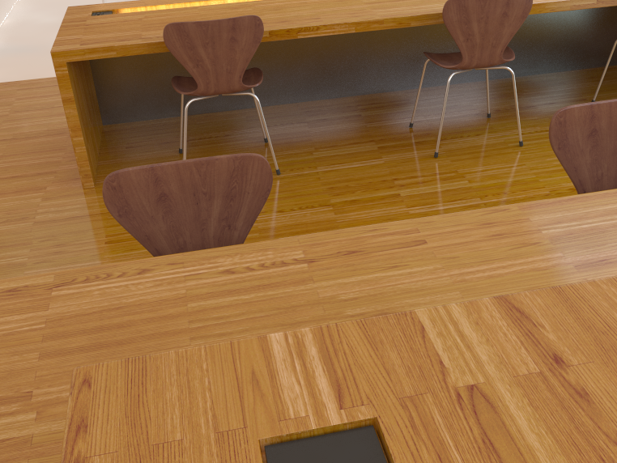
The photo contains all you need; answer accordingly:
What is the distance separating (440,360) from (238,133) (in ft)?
9.98

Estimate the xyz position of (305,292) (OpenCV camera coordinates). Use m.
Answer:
(-0.01, 0.11, 1.35)

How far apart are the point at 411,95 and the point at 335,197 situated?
121 centimetres

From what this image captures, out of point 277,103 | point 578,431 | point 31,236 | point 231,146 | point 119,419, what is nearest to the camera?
point 578,431

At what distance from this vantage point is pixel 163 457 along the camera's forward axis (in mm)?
531

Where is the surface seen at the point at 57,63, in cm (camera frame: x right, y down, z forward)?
(-98, -66, 283)

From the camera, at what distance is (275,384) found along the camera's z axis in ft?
1.94

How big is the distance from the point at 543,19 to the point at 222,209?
2.88 meters

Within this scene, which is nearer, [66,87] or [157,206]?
[157,206]

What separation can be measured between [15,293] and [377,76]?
2.84 m

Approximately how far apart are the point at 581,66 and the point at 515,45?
46 cm

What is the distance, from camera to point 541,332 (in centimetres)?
63

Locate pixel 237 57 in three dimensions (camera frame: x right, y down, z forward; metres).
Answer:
(-0.28, -0.70, 2.86)

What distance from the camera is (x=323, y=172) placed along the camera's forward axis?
313 cm

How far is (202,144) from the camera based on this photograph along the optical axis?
3.46 metres

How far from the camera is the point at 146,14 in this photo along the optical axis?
10.6ft

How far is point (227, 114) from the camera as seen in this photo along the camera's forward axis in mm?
3783

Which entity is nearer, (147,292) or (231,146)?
(147,292)

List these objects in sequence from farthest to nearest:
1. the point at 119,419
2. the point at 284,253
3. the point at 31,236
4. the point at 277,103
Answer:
the point at 277,103, the point at 31,236, the point at 284,253, the point at 119,419

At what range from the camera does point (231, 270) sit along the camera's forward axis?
1.42m

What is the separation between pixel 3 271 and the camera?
2.59m

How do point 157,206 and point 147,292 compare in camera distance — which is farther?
point 157,206

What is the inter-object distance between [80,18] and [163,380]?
9.81ft
